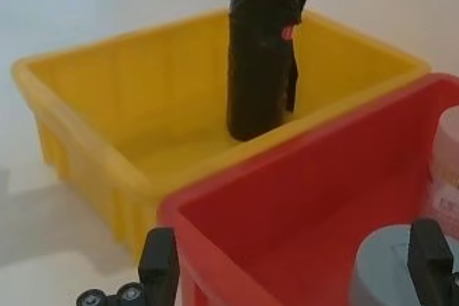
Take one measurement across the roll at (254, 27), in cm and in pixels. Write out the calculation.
Physical span ~ 4.4 cm
Opposite edges: (229, 24), (294, 32)
Apparent span = sqrt((294 - 229)**2 + (32 - 24)**2) = 65 px
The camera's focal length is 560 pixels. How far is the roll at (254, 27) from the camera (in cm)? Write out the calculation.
Depth = focal length * physical span / apparent span = 560 * 4.4 / 65 = 37.9 cm
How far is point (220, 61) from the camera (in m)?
0.469
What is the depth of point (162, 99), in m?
0.444
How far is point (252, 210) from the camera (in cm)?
29.3
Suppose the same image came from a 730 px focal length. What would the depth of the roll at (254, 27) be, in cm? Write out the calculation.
Depth = focal length * physical span / apparent span = 730 * 4.4 / 65 = 49.4 cm
